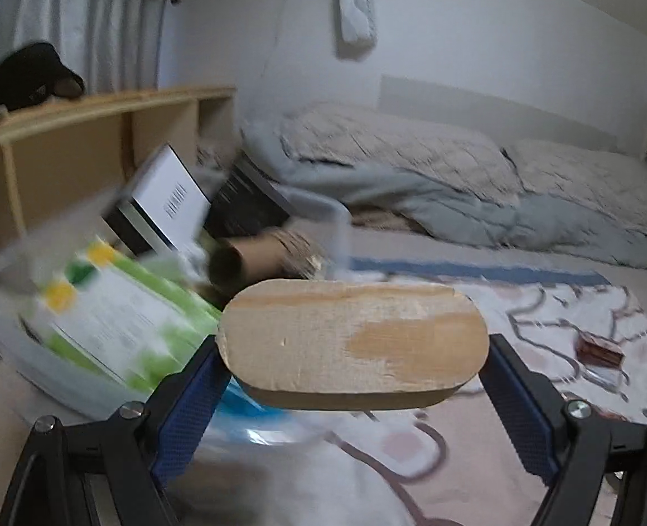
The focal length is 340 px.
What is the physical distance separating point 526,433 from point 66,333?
25.9 cm

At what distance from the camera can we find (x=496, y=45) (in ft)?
3.320

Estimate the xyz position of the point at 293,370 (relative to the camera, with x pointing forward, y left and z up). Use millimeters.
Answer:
(96, 9, -31)

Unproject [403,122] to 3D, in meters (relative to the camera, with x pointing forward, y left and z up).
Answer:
(0.987, -0.246, 0.439)

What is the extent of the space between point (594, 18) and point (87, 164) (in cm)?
200.6

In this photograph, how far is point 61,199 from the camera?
2.281ft

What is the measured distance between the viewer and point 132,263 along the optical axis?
0.796ft

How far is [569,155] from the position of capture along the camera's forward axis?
3.014ft

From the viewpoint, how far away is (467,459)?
30.1 cm

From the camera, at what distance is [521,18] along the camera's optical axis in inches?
36.62

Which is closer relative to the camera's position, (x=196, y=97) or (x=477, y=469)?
(x=477, y=469)

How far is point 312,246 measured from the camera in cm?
41.0

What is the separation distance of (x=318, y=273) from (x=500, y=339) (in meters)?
0.268

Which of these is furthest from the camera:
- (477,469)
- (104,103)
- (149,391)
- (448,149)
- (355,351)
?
(448,149)

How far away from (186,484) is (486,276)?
634 mm

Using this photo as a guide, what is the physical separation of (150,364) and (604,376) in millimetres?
575

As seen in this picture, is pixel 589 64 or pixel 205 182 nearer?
pixel 205 182

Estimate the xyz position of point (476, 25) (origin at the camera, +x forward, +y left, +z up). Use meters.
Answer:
(0.983, -0.572, 0.911)

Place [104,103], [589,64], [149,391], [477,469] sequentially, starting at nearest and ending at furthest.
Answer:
[149,391]
[477,469]
[104,103]
[589,64]

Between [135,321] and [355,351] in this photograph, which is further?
[135,321]

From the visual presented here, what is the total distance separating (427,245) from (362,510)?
0.673 m

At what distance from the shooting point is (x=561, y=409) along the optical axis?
0.215 feet

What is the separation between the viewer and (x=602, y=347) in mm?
400
